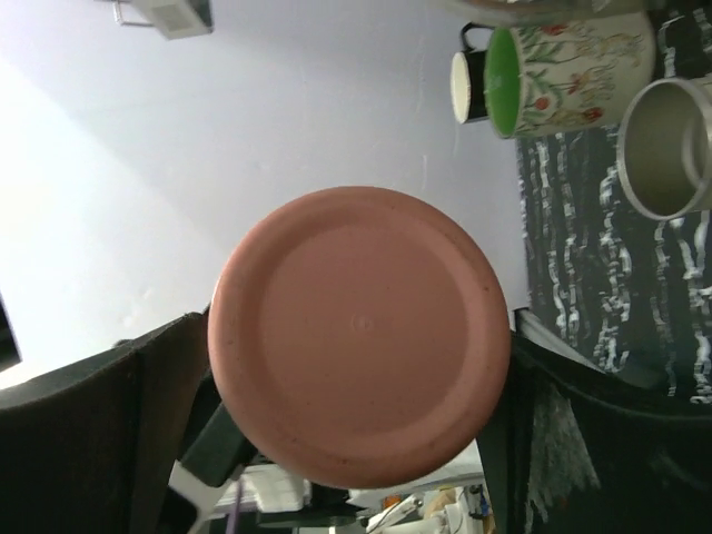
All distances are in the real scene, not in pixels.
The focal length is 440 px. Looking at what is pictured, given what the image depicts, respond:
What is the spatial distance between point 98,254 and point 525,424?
0.840 metres

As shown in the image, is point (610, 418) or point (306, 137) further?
point (306, 137)

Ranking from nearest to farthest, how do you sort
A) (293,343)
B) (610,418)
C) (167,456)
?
(610,418) < (293,343) < (167,456)

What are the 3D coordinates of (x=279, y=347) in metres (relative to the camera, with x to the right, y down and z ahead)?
(-0.016, 0.015, 0.088)

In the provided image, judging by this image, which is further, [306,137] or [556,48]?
[306,137]

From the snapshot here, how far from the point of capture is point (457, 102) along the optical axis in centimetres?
56.2

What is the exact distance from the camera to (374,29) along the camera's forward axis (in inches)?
27.15

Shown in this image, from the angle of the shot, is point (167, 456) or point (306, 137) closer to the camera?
point (167, 456)

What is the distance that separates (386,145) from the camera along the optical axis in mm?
726

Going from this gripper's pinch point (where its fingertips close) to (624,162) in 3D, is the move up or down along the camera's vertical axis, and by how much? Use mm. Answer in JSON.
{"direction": "up", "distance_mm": 87}

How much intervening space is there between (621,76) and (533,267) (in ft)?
1.215

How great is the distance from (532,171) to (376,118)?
0.260 metres

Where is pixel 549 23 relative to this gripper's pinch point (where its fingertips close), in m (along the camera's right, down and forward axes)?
(0.145, -0.193, 0.160)

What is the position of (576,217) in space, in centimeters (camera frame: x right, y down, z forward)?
(26.5, -6.5, 52.4)

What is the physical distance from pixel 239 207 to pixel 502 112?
46.9cm

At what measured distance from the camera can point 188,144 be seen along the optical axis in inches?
28.70

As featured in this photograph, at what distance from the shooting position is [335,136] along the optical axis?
72.4cm

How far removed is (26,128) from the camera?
2.378ft

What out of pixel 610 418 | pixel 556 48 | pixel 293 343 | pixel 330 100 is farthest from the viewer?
pixel 330 100

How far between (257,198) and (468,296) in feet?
2.287

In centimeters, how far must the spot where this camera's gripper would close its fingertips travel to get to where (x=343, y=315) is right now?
6.1

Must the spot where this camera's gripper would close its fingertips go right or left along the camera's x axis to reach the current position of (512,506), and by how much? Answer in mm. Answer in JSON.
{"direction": "right", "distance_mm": 45}

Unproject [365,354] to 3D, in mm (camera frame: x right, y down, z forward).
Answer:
(2, 17, 88)

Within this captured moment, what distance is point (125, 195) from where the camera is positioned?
2.454 ft

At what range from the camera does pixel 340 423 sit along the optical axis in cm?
8.6

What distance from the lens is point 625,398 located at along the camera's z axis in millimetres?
72

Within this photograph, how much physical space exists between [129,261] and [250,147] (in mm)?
300
